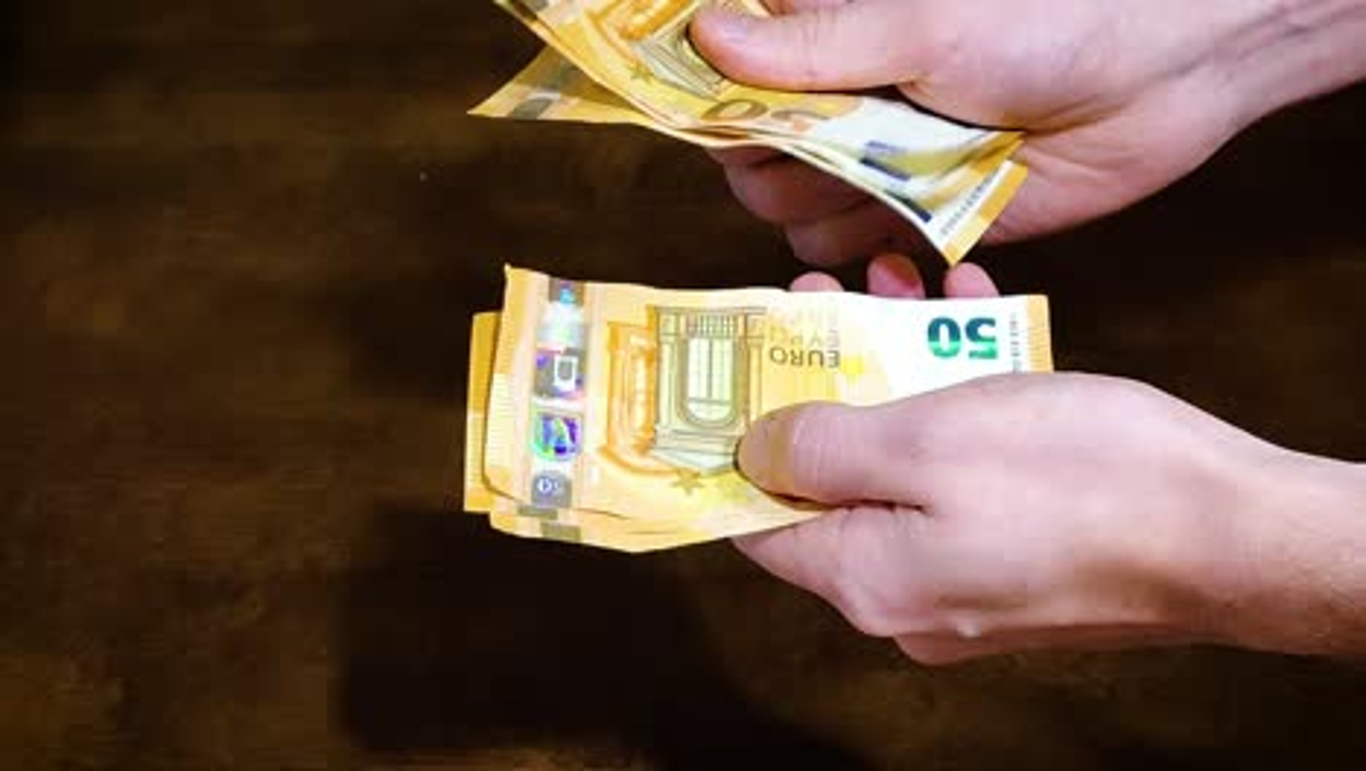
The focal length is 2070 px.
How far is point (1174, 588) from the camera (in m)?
0.425
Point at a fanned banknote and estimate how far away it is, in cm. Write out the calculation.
Pixel: (693, 392)
Opposite edges: (471, 445), (1043, 322)
Span in the image = √((1043 − 471)² + (445 − 322)²) = 585 px
Physical span ≈ 14.8 cm
Distance = focal length × physical span ÷ span in the image = 2070 × 14.8 ÷ 585 = 52.4 cm
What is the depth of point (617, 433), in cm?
51.8
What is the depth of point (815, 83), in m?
0.509
